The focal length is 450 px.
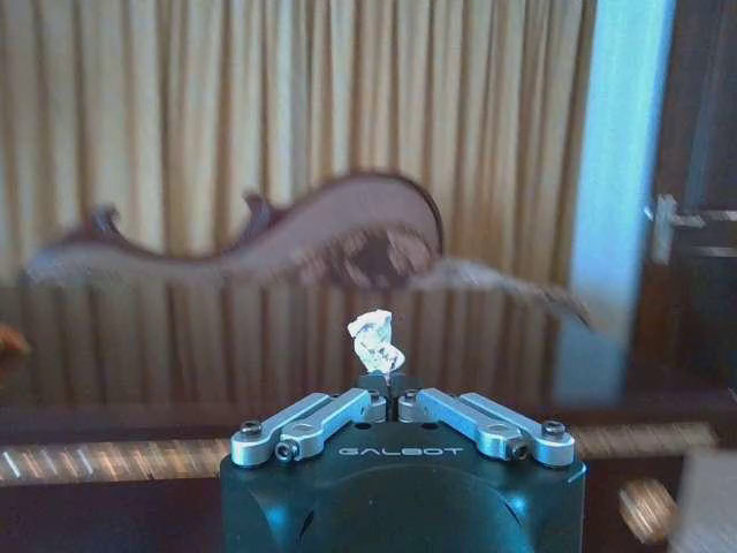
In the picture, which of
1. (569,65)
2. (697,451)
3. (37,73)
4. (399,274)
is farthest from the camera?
(569,65)

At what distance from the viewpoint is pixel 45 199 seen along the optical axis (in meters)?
2.20

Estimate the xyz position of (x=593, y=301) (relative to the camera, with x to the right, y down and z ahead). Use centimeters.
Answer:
(104.2, 10.1, 203.6)

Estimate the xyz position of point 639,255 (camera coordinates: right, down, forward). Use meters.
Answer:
(1.081, -0.093, 1.757)

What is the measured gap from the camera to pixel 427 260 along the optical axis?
1695 mm

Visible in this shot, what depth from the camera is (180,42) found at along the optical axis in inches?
85.68

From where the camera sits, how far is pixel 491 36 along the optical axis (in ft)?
7.91

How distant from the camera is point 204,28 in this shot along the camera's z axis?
2.18 m

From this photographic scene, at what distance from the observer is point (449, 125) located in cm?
243.3

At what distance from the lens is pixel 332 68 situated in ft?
7.56

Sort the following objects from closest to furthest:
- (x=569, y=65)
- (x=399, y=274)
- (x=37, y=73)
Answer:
(x=399, y=274) → (x=37, y=73) → (x=569, y=65)

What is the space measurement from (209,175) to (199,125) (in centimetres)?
25.3

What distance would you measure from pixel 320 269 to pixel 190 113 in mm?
1231

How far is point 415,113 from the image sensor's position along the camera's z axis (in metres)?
2.42

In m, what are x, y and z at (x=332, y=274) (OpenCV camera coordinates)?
(-0.115, -0.015, 1.631)

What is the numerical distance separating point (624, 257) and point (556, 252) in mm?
825

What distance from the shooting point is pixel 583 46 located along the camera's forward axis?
2.47 metres

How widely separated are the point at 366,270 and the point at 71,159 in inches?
64.24

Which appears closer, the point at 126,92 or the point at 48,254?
the point at 48,254

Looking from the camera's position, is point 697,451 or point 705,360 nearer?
point 697,451

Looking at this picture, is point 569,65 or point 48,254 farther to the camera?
point 569,65

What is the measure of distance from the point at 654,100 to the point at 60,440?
81.20 inches

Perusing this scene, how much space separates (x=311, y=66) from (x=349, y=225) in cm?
101.9
